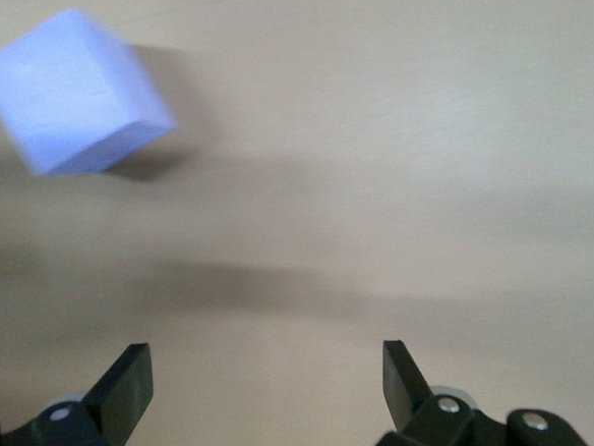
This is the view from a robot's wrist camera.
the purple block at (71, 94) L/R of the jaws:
left
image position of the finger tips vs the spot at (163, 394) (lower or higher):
higher
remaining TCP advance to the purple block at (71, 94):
0.042 m
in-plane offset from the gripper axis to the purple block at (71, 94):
left 0.098 m, then up 0.109 m
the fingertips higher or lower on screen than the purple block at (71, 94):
lower
